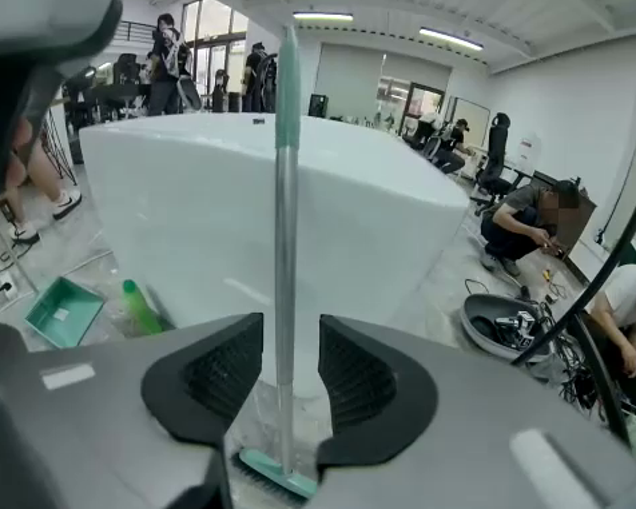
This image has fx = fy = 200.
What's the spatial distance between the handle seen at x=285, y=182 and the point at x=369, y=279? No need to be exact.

12 centimeters.

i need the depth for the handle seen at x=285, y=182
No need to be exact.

13 centimeters.

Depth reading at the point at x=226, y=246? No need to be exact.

23 centimeters.

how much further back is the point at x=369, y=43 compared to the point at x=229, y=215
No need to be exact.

297 centimeters.

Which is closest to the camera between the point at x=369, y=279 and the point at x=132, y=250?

The point at x=369, y=279.

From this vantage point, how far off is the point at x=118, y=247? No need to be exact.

41 centimeters.

